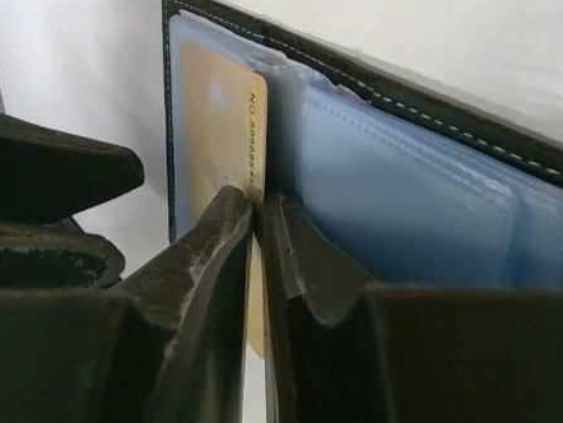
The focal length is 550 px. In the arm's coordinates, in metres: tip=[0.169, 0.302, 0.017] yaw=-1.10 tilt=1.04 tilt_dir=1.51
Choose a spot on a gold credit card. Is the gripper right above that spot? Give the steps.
Gold credit card: at (224, 89)
Going straight down, the gripper lands at: (257, 200)
Offset right in the image ≈ -0.023 m
Offset up in the image ≈ 0.024 m
Image right, in the arm's axes = (cos(yaw), sin(yaw)) = (cos(-1.10), sin(-1.10)) = (0.454, -0.891)
Image up, in the arm's axes = (-sin(yaw), cos(yaw)) = (0.891, 0.454)
Move = offset right × image right + offset up × image up = -0.023 × (0.454, -0.891) + 0.024 × (0.891, 0.454) = (0.011, 0.031) m
Goal = tip + move = (0.169, 0.302) + (0.011, 0.031) = (0.180, 0.333) m
Distance to move = √(0.011² + 0.031²) = 0.033 m
Lined up (within 0.02 m)? 0.033 ≥ 0.02, so no
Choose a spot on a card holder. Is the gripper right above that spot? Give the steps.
Card holder: at (348, 112)
Going straight down, the gripper lands at: (257, 200)
Offset right in the image ≈ 0.026 m
Offset up in the image ≈ 0.034 m
Image right, in the arm's axes = (cos(yaw), sin(yaw)) = (cos(-1.10), sin(-1.10)) = (0.454, -0.891)
Image up, in the arm's axes = (-sin(yaw), cos(yaw)) = (0.891, 0.454)
Move = offset right × image right + offset up × image up = 0.026 × (0.454, -0.891) + 0.034 × (0.891, 0.454) = (0.042, -0.008) m
Goal = tip + move = (0.169, 0.302) + (0.042, -0.008) = (0.211, 0.294) m
Distance to move = √(0.042² + (-0.008)²) = 0.043 m
Lined up (within 0.02 m)? 0.043 ≥ 0.02, so no
